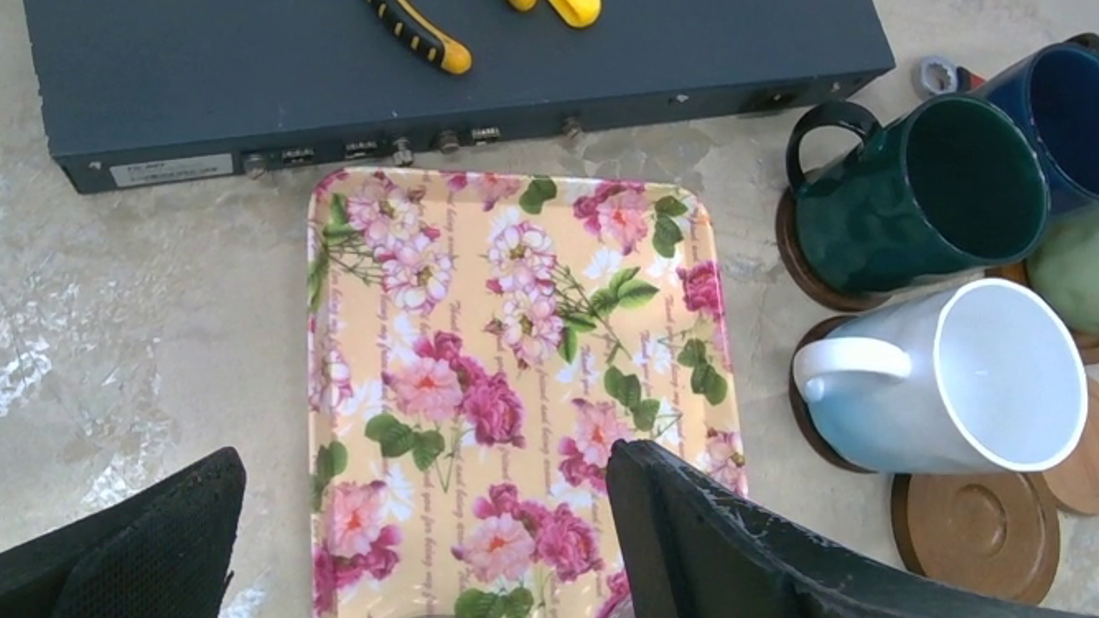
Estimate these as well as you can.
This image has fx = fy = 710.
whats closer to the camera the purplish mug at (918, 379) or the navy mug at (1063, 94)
The purplish mug is closest.
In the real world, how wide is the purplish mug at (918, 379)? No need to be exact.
8 cm, roughly.
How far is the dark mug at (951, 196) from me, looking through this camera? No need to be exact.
39 cm from the camera.
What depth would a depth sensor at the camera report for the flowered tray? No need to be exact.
Around 36 cm.
